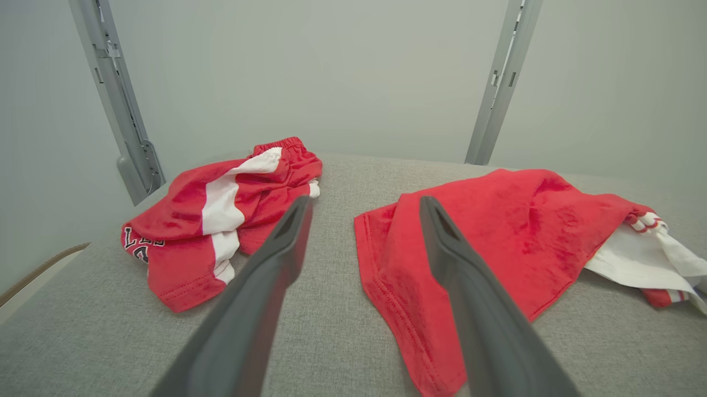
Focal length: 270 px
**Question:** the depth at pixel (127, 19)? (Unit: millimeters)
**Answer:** 646 mm.

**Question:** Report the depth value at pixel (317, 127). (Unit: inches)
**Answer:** 30.4 in.

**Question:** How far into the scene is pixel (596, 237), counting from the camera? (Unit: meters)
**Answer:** 0.239 m.

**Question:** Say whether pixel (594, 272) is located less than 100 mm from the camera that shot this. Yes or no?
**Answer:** No.

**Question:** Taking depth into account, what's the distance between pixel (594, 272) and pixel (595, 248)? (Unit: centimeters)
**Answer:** 4.2 cm.

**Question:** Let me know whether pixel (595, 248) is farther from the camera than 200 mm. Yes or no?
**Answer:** Yes.

